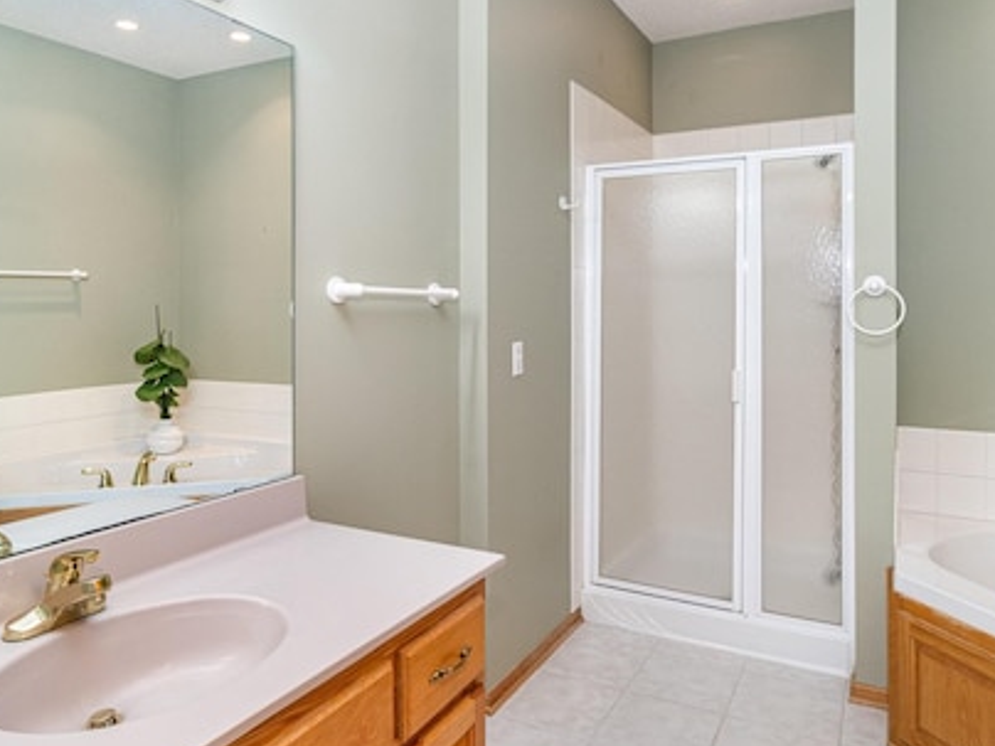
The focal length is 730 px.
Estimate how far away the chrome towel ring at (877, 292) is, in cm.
234.8
